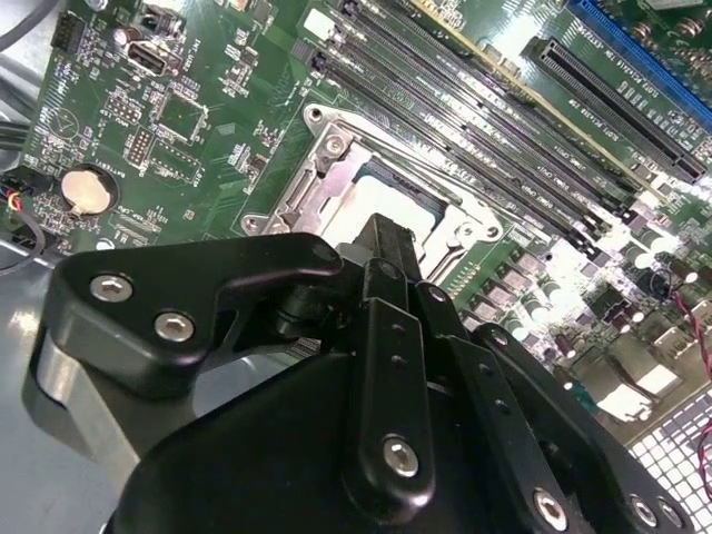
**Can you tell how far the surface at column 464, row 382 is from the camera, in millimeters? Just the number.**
89

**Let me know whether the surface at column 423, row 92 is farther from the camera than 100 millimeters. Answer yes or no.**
Yes.

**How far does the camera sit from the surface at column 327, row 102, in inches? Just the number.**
6.9

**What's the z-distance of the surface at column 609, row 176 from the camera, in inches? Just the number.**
7.3

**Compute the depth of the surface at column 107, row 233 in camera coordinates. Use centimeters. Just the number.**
20.1

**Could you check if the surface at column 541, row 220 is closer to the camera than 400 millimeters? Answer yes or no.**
Yes.

